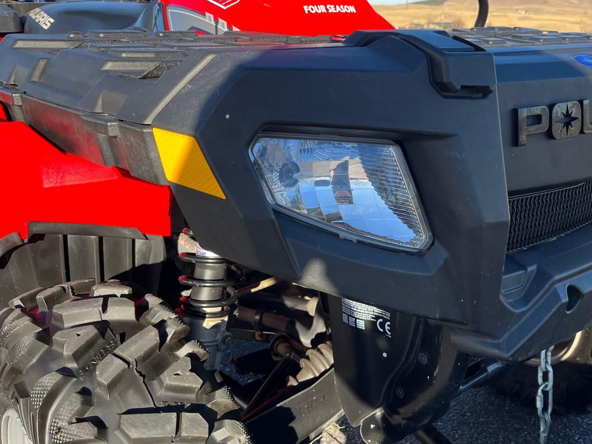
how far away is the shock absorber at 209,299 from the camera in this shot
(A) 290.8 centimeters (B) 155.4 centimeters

B

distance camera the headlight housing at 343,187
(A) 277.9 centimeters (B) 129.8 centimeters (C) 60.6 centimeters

B

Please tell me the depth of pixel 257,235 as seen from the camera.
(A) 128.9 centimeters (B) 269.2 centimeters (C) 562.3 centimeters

A

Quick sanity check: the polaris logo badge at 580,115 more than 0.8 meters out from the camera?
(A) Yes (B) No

A

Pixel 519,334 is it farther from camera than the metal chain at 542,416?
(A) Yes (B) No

B

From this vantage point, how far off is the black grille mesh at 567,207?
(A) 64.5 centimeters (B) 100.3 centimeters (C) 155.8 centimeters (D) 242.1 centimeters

C

